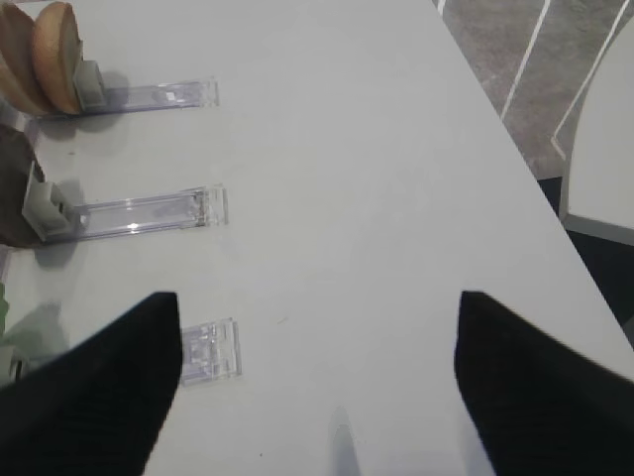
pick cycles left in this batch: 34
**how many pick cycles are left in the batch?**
34 pick cycles

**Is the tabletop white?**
Yes, the tabletop is white.

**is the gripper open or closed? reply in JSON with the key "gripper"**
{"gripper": "open"}

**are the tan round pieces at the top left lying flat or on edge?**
standing on edge

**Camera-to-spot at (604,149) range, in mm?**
528 millimeters

